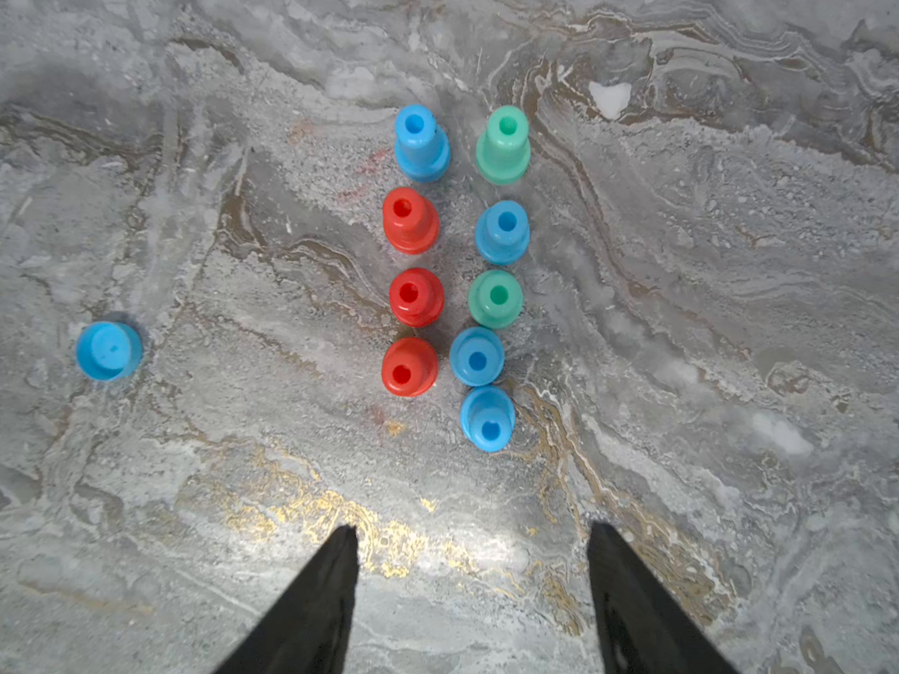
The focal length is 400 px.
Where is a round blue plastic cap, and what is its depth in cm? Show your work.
Location: (107, 353)
Edges: (105, 380), (112, 322)
Size in the image = sqrt((112 - 105)^2 + (380 - 322)^2) = 58 px
True size: about 2.7 cm
Depth = focal length * true size / size in the image = 400 * 2.7 / 58 = 18.6 cm
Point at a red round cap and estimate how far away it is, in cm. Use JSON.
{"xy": [409, 360], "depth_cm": 16.4}
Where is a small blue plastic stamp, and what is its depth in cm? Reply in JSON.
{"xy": [504, 226], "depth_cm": 17.1}
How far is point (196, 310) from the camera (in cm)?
19.8
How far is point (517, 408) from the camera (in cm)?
20.0
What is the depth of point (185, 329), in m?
0.198
